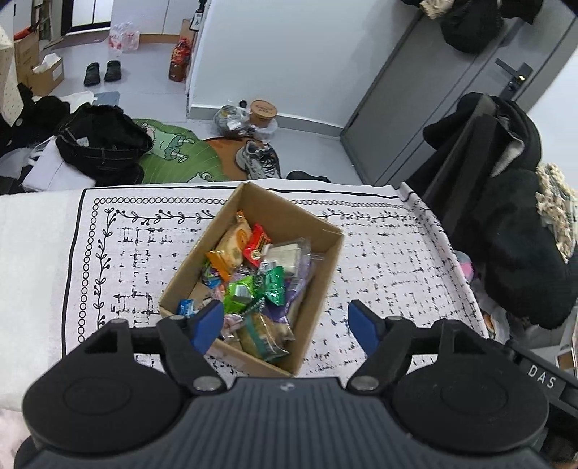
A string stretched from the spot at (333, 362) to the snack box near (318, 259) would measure 6 in.
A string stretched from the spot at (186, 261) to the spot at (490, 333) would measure 28 in.
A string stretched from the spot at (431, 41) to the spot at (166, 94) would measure 56 in.
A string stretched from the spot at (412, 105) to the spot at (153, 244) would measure 48 in.
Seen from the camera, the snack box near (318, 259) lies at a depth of 15 in.
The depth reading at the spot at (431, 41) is 34 in.
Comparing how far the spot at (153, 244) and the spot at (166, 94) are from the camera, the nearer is the spot at (153, 244).
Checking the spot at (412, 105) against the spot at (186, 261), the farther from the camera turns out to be the spot at (412, 105).
